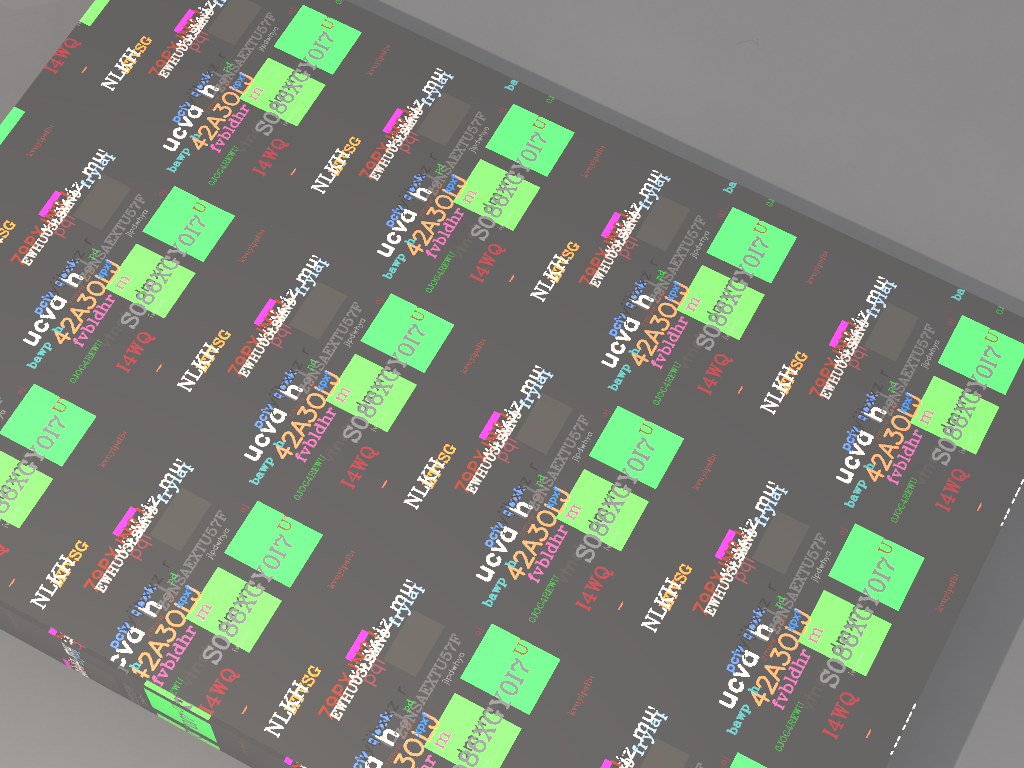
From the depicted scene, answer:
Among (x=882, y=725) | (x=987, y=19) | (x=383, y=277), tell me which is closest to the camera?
(x=882, y=725)

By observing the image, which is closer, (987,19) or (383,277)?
(383,277)

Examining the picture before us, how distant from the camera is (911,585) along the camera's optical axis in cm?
47.0

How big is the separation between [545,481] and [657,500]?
0.081ft

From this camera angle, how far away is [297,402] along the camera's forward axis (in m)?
0.487

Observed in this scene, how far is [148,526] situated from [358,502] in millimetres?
46

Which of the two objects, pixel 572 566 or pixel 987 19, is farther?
pixel 987 19

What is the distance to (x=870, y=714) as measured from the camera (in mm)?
458

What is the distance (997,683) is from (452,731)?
0.124 meters

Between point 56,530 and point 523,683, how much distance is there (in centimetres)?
10.6

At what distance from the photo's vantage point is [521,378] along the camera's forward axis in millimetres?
490

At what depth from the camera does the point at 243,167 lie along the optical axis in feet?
1.680

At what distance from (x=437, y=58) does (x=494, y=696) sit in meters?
0.159

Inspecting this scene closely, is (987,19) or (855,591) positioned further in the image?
(987,19)

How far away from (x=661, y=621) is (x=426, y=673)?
5.1 cm

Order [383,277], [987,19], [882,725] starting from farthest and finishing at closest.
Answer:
[987,19] > [383,277] > [882,725]

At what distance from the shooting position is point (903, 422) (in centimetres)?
48.7

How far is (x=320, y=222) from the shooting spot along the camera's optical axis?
506 mm

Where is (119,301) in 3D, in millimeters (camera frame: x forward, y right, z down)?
(497, -89, -19)

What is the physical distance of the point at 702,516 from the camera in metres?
0.476

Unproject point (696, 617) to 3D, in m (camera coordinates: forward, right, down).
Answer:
(0.466, 0.039, 0.050)

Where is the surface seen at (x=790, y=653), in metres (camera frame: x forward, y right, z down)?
(0.463, 0.059, 0.057)

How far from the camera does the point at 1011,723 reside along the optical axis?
1.582 ft
